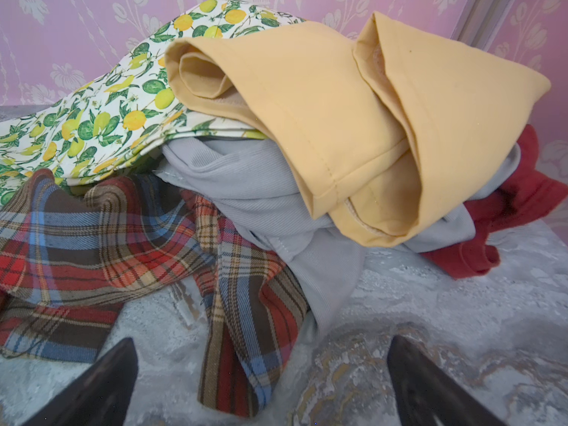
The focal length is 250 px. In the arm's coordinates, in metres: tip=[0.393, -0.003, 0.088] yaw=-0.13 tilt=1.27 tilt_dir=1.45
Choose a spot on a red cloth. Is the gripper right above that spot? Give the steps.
Red cloth: pixel (523, 189)
Going straight down, the gripper lands at: (259, 388)
Offset right in the image ≈ 0.187 m
Offset up in the image ≈ 0.101 m
Image right, in the arm's axes = (cos(yaw), sin(yaw)) = (cos(-0.13), sin(-0.13)) = (0.992, -0.130)
Image up, in the arm's axes = (-sin(yaw), cos(yaw)) = (0.130, 0.992)
Move = offset right * image right + offset up * image up = 0.187 * (0.992, -0.130) + 0.101 * (0.130, 0.992) = (0.199, 0.076) m
New position = tip + move = (0.393, -0.003) + (0.199, 0.076) = (0.592, 0.073) m
Distance to move = sqrt(0.199^2 + 0.076^2) = 0.213 m
Lined up (within 0.02 m)? 0.213 >= 0.02, so no
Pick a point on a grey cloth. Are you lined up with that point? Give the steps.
Grey cloth: pixel (249, 182)
Going straight down, the gripper lands at: (259, 388)
Offset right in the image ≈ -0.004 m
Offset up in the image ≈ 0.074 m
Image right, in the arm's axes = (cos(yaw), sin(yaw)) = (cos(-0.13), sin(-0.13)) = (0.992, -0.130)
Image up, in the arm's axes = (-sin(yaw), cos(yaw)) = (0.130, 0.992)
Move = offset right * image right + offset up * image up = -0.004 * (0.992, -0.130) + 0.074 * (0.130, 0.992) = (0.006, 0.074) m
New position = tip + move = (0.393, -0.003) + (0.006, 0.074) = (0.399, 0.071) m
Distance to move = sqrt(0.006^2 + 0.074^2) = 0.074 m
Lined up (within 0.02 m)? 0.074 >= 0.02, so no
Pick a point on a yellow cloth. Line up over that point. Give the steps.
Yellow cloth: pixel (347, 113)
Going straight down, the gripper lands at: (259, 388)
Offset right in the image ≈ 0.046 m
Offset up in the image ≈ 0.087 m
Image right, in the arm's axes = (cos(yaw), sin(yaw)) = (cos(-0.13), sin(-0.13)) = (0.992, -0.130)
Image up, in the arm's axes = (-sin(yaw), cos(yaw)) = (0.130, 0.992)
Move = offset right * image right + offset up * image up = 0.046 * (0.992, -0.130) + 0.087 * (0.130, 0.992) = (0.057, 0.080) m
New position = tip + move = (0.393, -0.003) + (0.057, 0.080) = (0.450, 0.077) m
Distance to move = sqrt(0.057^2 + 0.080^2) = 0.098 m
Lined up already (within 0.02 m)? 0.098 >= 0.02, so no
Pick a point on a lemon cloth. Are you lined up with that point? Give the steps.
Lemon cloth: pixel (71, 134)
Going straight down, the gripper lands at: (259, 388)
Offset right in the image ≈ -0.191 m
Offset up in the image ≈ 0.205 m
Image right, in the arm's axes = (cos(yaw), sin(yaw)) = (cos(-0.13), sin(-0.13)) = (0.992, -0.130)
Image up, in the arm's axes = (-sin(yaw), cos(yaw)) = (0.130, 0.992)
Move = offset right * image right + offset up * image up = -0.191 * (0.992, -0.130) + 0.205 * (0.130, 0.992) = (-0.163, 0.228) m
New position = tip + move = (0.393, -0.003) + (-0.163, 0.228) = (0.230, 0.225) m
Distance to move = sqrt((-0.163)^2 + 0.228^2) = 0.280 m
Lined up (within 0.02 m)? 0.280 >= 0.02, so no
